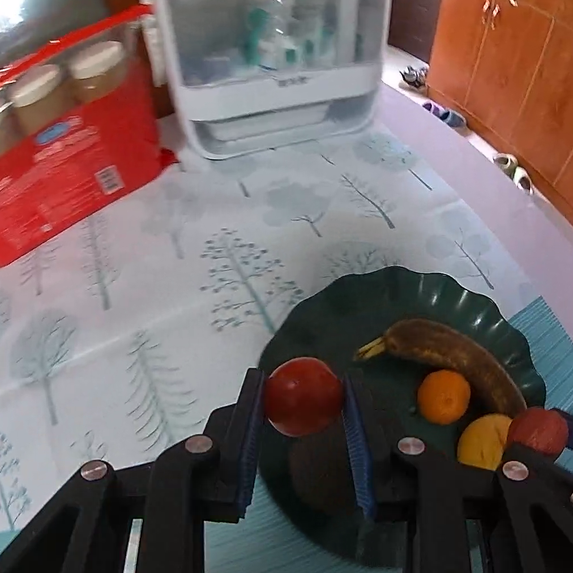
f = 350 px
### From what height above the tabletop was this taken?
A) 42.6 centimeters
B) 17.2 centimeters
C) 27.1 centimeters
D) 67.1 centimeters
C) 27.1 centimeters

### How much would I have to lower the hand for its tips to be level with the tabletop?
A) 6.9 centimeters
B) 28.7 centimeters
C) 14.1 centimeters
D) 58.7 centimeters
C) 14.1 centimeters

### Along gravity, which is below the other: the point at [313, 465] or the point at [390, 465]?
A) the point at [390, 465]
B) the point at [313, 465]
B) the point at [313, 465]

